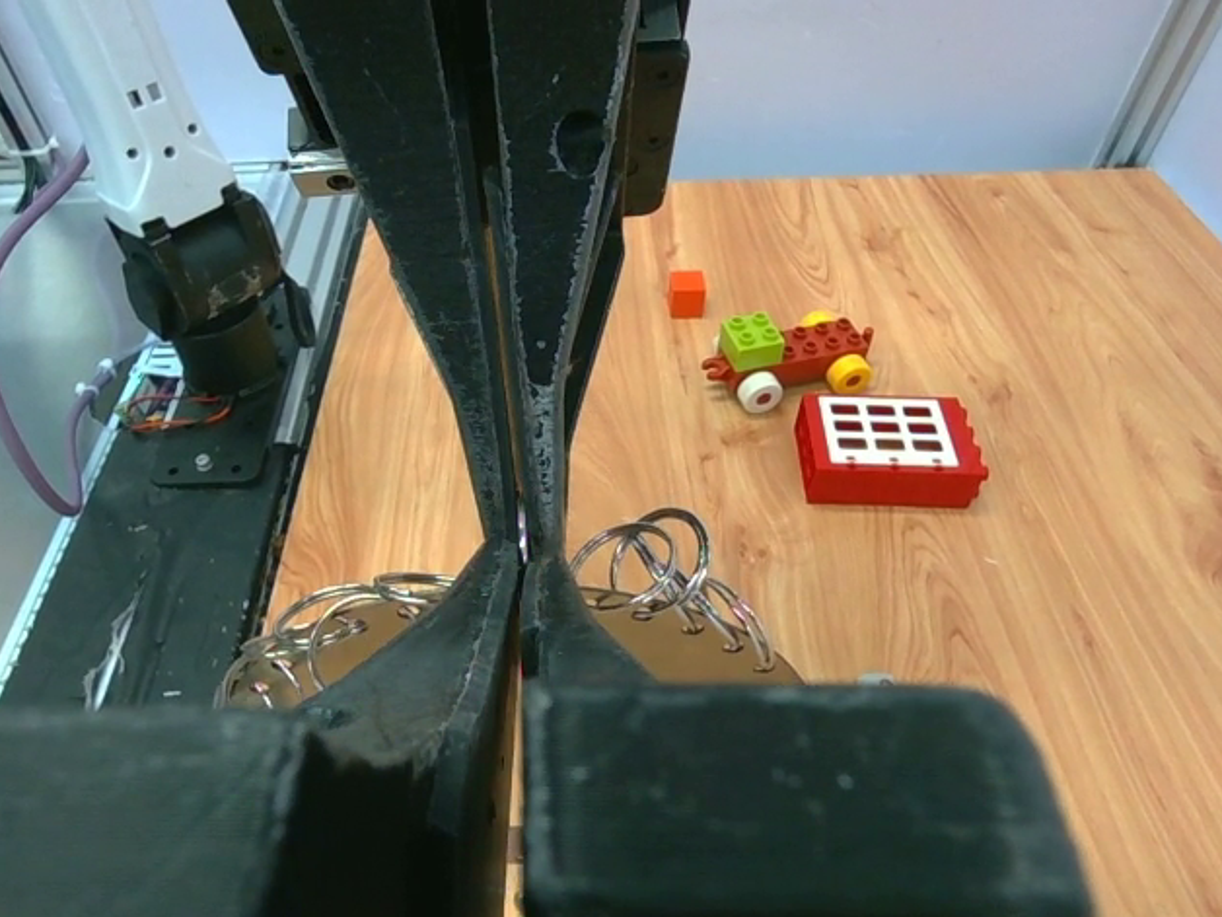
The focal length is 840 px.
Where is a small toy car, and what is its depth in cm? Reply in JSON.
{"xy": [769, 359], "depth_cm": 54.4}
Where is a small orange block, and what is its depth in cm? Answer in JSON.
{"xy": [683, 277], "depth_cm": 62.3}
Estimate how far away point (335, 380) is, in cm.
59.2
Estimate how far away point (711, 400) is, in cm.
56.7
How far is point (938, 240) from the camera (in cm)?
68.7
